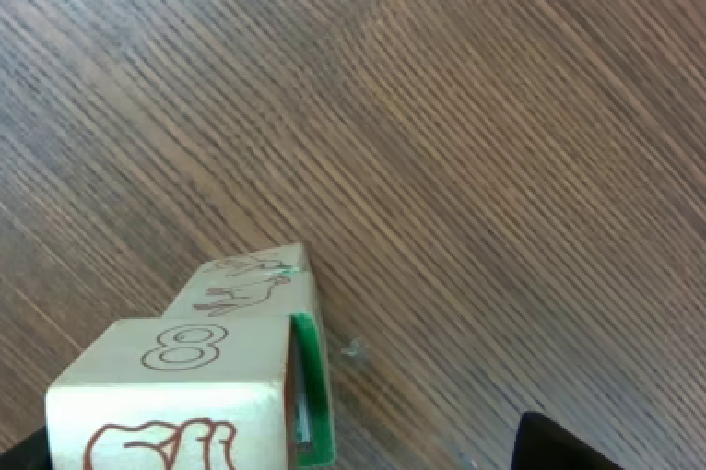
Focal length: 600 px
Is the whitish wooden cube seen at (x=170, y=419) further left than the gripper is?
Yes.
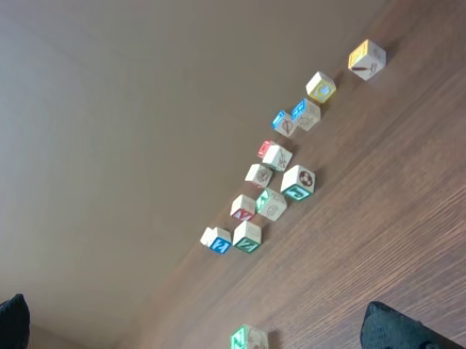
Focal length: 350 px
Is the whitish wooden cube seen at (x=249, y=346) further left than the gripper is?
No.
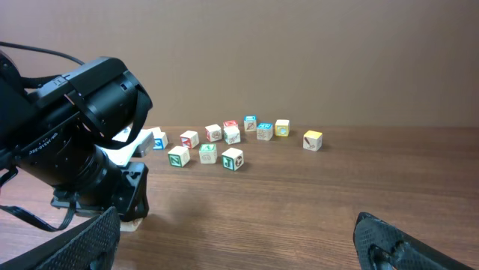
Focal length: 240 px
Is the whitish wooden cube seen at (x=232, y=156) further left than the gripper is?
Yes.
